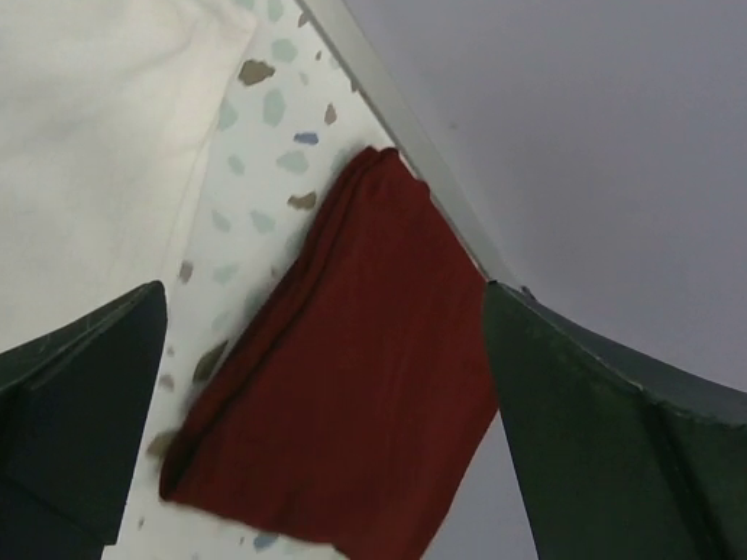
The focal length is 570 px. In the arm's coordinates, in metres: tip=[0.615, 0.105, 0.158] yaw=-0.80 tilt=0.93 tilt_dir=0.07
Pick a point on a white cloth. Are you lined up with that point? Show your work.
White cloth: pixel (44, 74)
Going straight down, the gripper lands at: (126, 213)
Gap right in the image ≈ -0.028 m
Gap up in the image ≈ 0.058 m
Image right, in the arm's axes = (cos(yaw), sin(yaw)) = (cos(-0.80), sin(-0.80)) = (0.697, -0.717)
Image up, in the arm's axes = (-sin(yaw), cos(yaw)) = (0.717, 0.697)
Move = gap right × image right + gap up × image up = -0.028 × (0.697, -0.717) + 0.058 × (0.717, 0.697) = (0.022, 0.061) m
Target = tip + move = (0.615, 0.105) + (0.022, 0.061) = (0.637, 0.166) m
Length of the move = √(0.022² + 0.061²) = 0.065 m
Lined up (within 0.02 m)? 0.065 ≥ 0.02, so no
